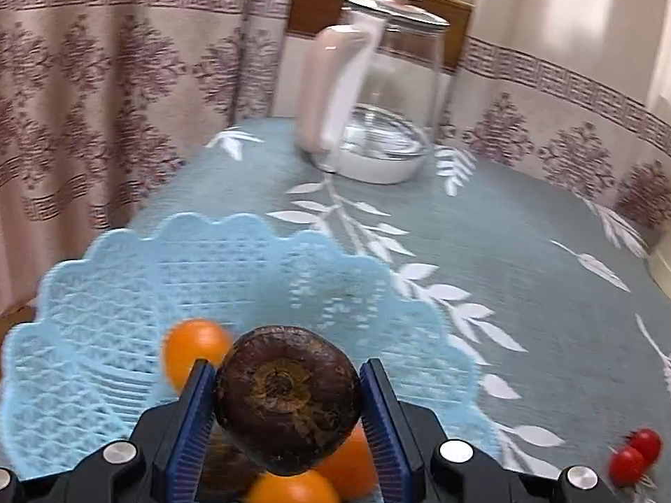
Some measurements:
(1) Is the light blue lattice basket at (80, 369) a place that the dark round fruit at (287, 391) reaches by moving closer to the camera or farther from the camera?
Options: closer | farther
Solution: farther
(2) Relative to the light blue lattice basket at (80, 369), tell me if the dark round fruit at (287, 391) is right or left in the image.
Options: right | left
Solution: right
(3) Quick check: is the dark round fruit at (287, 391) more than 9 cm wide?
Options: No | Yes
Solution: No
